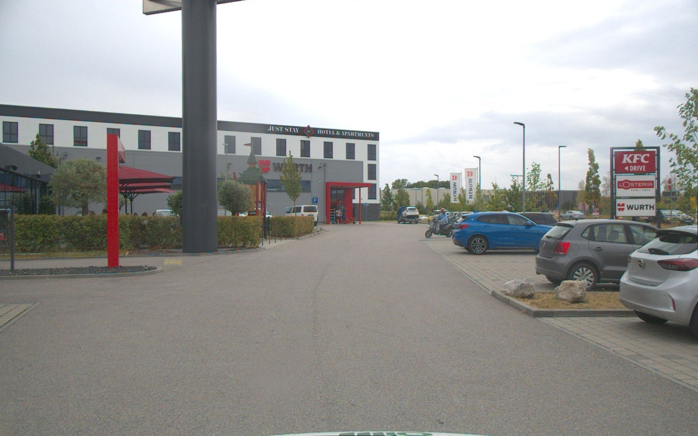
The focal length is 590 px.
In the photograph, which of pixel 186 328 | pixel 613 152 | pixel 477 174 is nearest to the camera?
pixel 186 328

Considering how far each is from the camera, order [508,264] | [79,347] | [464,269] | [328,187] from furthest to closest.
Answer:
[328,187] > [508,264] > [464,269] > [79,347]

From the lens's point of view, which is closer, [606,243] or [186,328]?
[186,328]

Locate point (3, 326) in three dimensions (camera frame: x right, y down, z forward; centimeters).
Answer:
(-485, 148, 809)

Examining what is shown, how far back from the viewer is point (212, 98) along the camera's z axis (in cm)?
2086

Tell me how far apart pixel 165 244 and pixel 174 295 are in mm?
11767

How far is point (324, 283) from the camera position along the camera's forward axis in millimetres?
12938

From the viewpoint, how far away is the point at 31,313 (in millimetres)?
9042

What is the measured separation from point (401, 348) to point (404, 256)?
13.5 meters

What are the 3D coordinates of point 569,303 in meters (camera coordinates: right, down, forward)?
(3.61, 1.42, 9.87)

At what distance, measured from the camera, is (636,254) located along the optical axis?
27.1 ft

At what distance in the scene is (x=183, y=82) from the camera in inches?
820

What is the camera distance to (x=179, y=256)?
1908 centimetres

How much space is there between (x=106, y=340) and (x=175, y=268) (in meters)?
8.82

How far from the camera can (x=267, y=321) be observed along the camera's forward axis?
27.6 ft

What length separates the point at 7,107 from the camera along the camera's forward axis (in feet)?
248

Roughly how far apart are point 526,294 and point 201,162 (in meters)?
13.5

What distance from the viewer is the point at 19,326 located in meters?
8.10

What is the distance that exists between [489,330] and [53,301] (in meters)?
7.53

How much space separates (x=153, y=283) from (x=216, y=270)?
280 centimetres

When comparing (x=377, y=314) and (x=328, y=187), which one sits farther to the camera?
(x=328, y=187)

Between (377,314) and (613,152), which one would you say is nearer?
(377,314)

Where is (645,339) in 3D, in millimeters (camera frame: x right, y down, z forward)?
(3638, 1499, 7358)
